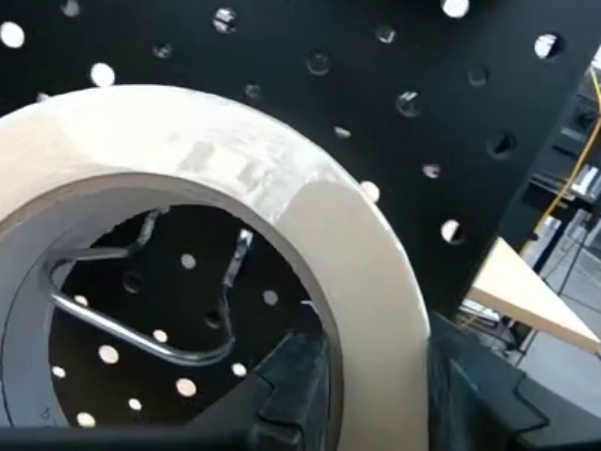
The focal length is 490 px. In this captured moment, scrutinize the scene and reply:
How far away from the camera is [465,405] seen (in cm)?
6.9

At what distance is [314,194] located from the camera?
0.091 m

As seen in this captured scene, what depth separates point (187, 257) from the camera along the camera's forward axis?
141 millimetres

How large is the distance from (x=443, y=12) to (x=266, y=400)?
0.104 m

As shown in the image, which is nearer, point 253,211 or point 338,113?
point 253,211

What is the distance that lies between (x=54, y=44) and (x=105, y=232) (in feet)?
0.164

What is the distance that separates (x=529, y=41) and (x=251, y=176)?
0.082m

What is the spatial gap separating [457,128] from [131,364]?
11.4 cm

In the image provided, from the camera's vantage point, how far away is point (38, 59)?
13.2 centimetres

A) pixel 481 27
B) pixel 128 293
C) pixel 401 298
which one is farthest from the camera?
pixel 128 293

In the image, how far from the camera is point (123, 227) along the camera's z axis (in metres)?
0.139

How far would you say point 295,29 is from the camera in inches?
4.92

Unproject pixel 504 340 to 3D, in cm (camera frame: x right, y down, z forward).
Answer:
(107.4, 60.6, 248.7)

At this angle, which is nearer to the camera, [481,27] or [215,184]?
[215,184]

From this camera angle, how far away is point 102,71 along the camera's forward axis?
131 mm

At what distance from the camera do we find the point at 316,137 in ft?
0.429

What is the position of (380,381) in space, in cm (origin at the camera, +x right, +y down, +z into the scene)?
(1.5, 2.9, 8.9)

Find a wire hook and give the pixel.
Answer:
(126, 329)
